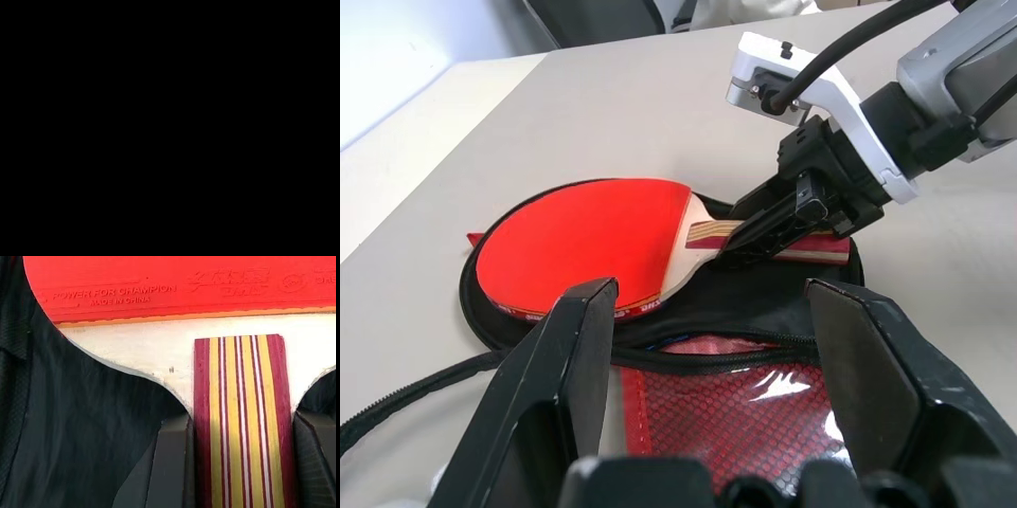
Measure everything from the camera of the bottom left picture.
Verify: the point at (306, 416) has smaller depth from the camera than the open case at (85, 443). Write 1 for yes and 0 for no.
1
Verify: the point at (218, 333) has smaller depth from the camera than the point at (4, 419). Write 1 for yes and 0 for no.
1
Verify: the point at (13, 381) has smaller depth from the camera than the point at (53, 271). Write 1 for yes and 0 for no.
0
What is the depth value of the point at (24, 478)? I need it in mm. Number only.
125
Give me the depth of the point at (88, 399). I need it in mm. Number only.
131
